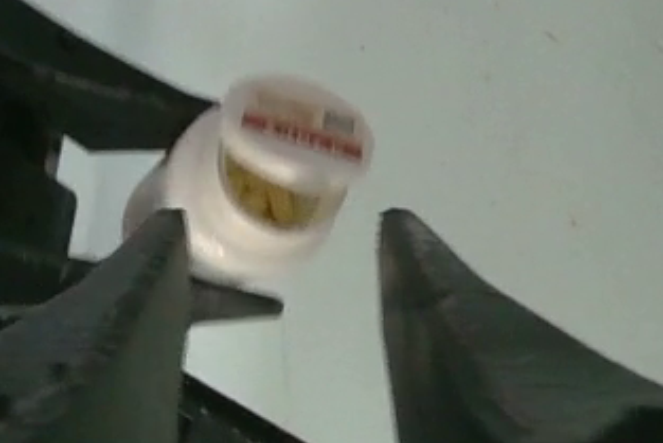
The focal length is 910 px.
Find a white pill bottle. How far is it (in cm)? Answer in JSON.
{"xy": [270, 157], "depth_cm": 21.6}
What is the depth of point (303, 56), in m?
0.544
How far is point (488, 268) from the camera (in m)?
0.444
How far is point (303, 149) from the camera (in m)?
0.219
